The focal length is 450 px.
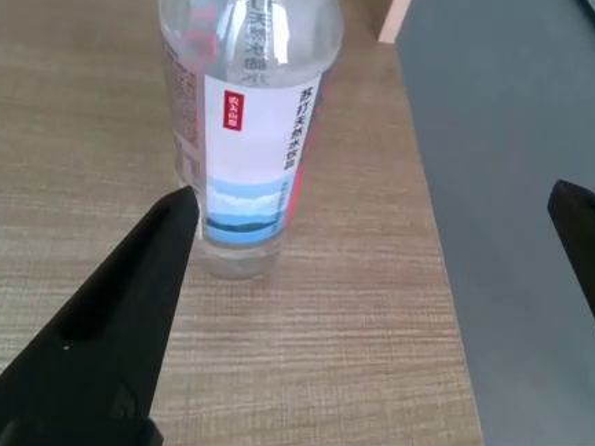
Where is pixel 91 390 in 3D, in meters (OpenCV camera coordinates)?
(-0.031, 0.026, 0.071)

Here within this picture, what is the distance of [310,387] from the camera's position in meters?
0.220

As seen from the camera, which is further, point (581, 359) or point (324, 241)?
point (581, 359)

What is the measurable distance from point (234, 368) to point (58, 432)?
0.160 meters

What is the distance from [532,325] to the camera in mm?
1115

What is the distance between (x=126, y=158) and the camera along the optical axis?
0.268m

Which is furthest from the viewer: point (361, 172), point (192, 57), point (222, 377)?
point (361, 172)

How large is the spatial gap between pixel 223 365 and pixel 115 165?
13.0 cm

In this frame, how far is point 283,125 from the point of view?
0.154 m

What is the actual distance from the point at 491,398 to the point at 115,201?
1013mm

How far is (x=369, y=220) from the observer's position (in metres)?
0.278

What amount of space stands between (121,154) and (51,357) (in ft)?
0.703

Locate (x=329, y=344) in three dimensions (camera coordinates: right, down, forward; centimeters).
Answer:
(1.7, 6.3, 23.3)

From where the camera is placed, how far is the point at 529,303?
1148 millimetres

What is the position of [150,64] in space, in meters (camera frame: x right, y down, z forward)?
(-0.098, -0.107, 0.309)

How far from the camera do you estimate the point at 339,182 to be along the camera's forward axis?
0.946ft

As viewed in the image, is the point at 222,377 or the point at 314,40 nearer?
the point at 314,40

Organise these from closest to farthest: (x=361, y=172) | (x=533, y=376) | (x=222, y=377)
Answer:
(x=222, y=377) → (x=361, y=172) → (x=533, y=376)

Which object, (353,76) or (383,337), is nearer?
(383,337)

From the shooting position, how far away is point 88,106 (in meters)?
0.282

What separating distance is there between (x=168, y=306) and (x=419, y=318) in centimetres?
18.3

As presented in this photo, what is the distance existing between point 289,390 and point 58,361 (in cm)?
16.0

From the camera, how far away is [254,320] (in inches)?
9.17
